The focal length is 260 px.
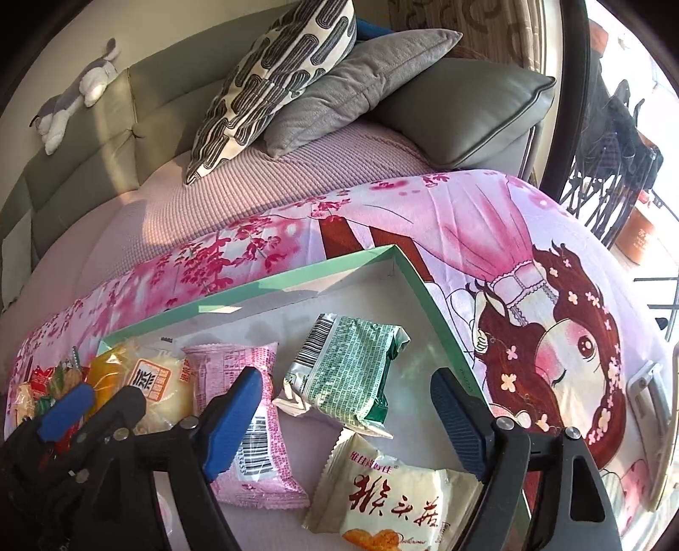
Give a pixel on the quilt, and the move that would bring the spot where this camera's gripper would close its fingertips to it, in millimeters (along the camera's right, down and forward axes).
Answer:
[530, 254], offset (179, -80, 74)

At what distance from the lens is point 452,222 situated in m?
0.240

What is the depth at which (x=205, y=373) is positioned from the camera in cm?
12.8

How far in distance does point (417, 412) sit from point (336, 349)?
63mm

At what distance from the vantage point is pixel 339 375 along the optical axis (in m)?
0.135

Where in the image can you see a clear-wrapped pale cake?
(166, 381)

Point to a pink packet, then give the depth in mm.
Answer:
(276, 457), 117 mm

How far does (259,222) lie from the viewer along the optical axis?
275mm

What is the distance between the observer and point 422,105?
0.331 m

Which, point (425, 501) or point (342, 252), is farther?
point (342, 252)

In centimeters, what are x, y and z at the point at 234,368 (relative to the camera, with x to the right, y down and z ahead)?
(-6.1, 3.8, 13.2)

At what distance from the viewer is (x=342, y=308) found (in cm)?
19.4

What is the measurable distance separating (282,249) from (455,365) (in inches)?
7.18

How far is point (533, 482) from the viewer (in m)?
0.099

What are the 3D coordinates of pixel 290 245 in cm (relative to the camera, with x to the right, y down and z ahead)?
(-5.1, -5.2, 24.3)

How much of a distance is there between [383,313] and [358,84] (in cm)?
38.1

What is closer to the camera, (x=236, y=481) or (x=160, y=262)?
(x=236, y=481)

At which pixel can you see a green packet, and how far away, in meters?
(348, 373), 0.135 meters

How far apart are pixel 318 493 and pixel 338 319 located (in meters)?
0.105

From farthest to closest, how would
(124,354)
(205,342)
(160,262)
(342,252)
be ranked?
(160,262)
(342,252)
(205,342)
(124,354)

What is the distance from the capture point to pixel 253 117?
31.4 cm
